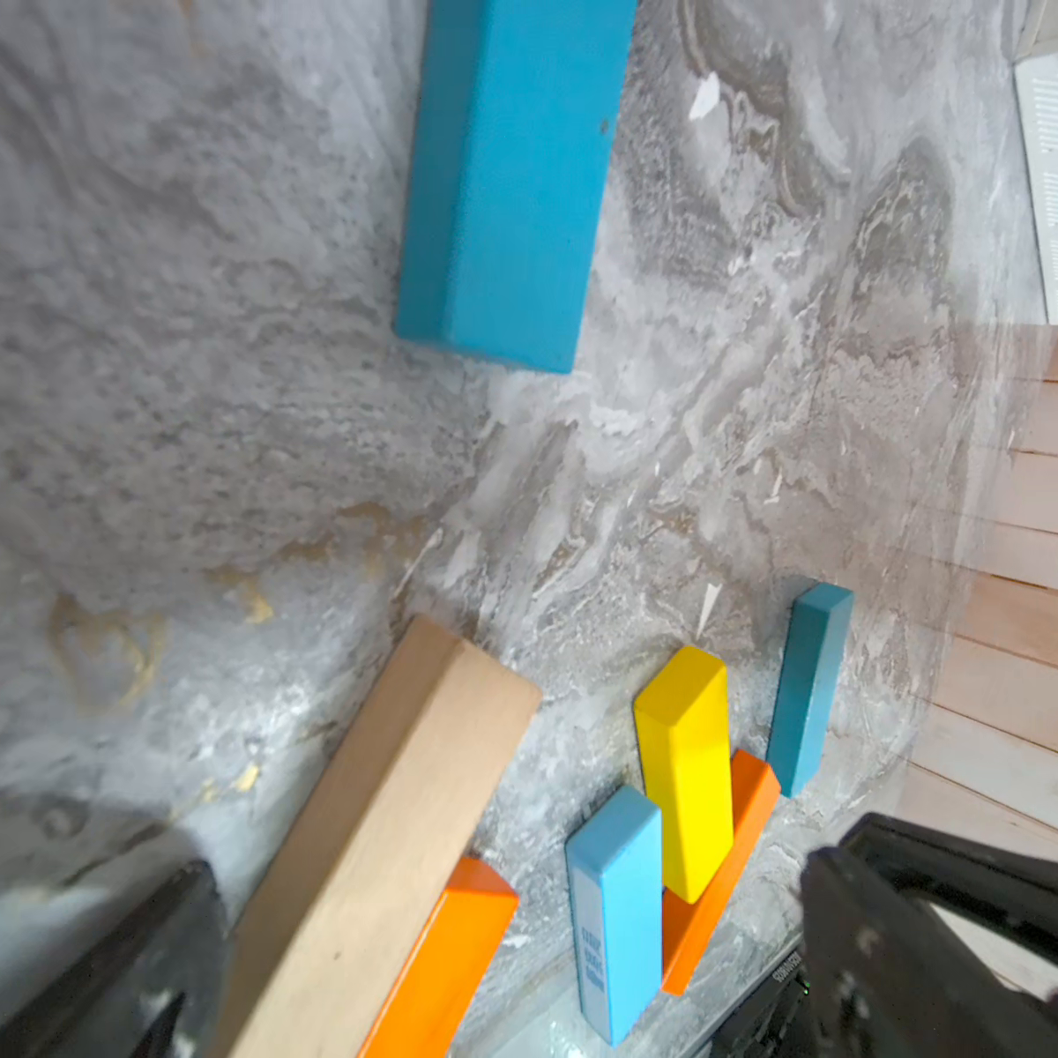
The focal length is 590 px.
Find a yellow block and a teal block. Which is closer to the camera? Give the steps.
Yellow block: pixel (678, 707), depth: about 17.2 cm
Teal block: pixel (819, 629), depth: about 24.5 cm
Comparison: 17.2 < 24.5
Answer: yellow block
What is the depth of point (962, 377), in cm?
34.4
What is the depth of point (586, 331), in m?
0.126
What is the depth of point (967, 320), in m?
0.323
